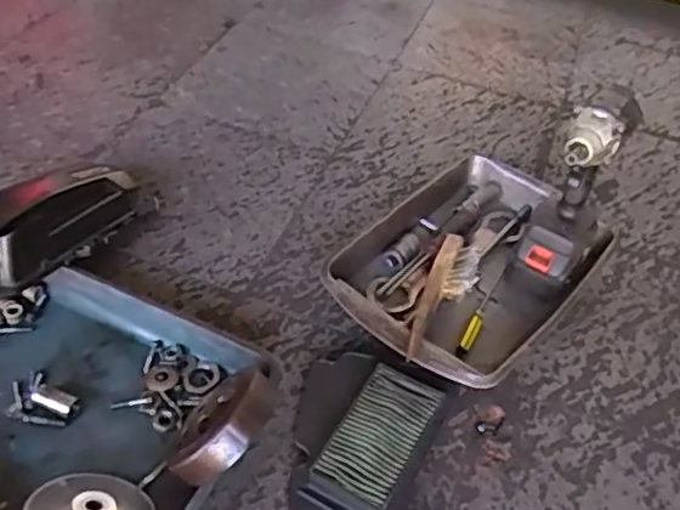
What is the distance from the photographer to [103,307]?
2.641 ft

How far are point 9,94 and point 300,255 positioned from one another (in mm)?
532

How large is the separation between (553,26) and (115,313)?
998mm

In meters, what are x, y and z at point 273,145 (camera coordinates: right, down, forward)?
(-0.097, -0.161, 1.059)

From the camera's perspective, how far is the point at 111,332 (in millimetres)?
801

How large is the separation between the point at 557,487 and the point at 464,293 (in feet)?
0.75

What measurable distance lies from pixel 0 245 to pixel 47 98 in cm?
44.5

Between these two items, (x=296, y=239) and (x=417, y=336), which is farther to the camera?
(x=296, y=239)

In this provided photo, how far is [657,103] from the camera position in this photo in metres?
1.23

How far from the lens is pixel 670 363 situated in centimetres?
84.6

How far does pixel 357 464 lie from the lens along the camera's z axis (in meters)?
0.69

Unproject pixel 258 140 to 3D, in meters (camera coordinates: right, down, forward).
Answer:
(-0.120, -0.168, 1.063)

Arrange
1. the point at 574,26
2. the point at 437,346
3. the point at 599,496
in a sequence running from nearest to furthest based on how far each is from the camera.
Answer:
1. the point at 599,496
2. the point at 437,346
3. the point at 574,26

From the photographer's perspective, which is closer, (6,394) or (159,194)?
(6,394)

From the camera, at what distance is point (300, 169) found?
1.03 metres

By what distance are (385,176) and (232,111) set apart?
10.58 inches

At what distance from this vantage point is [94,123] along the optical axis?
1.06 metres

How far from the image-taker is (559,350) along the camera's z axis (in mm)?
844

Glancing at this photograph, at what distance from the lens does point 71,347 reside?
2.554 feet

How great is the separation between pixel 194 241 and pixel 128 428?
0.909ft

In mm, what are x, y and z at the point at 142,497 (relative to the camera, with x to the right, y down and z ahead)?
(-181, 222, 666)

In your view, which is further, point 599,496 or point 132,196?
point 132,196

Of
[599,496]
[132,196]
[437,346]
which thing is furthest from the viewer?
[132,196]
